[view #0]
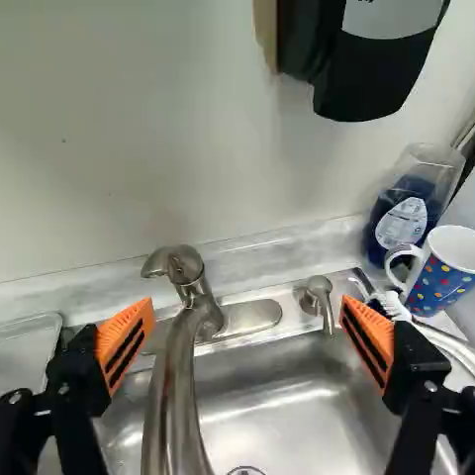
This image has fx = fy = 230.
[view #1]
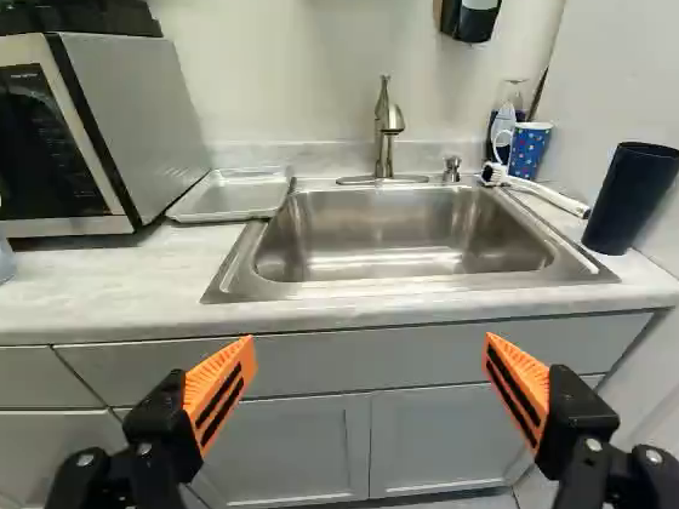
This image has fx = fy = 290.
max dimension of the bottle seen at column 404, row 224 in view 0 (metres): 0.211
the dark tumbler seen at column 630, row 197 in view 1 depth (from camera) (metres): 0.433
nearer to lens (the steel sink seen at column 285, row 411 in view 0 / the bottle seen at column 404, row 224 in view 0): bottle
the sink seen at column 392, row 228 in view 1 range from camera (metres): 0.816
